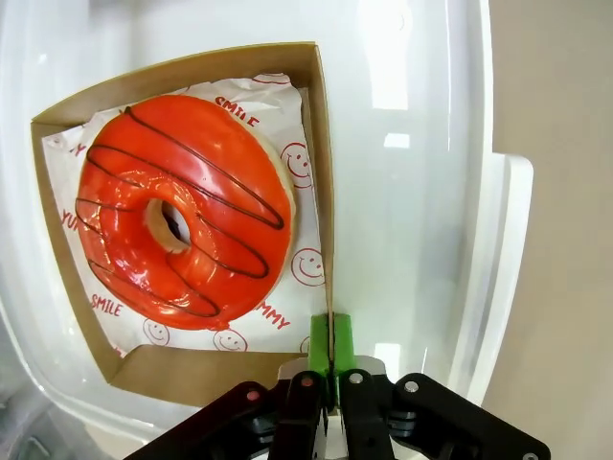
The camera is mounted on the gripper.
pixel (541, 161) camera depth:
12 cm
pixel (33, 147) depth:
12 cm
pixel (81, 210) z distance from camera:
12 cm
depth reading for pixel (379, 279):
14 cm
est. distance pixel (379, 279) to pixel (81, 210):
13 cm
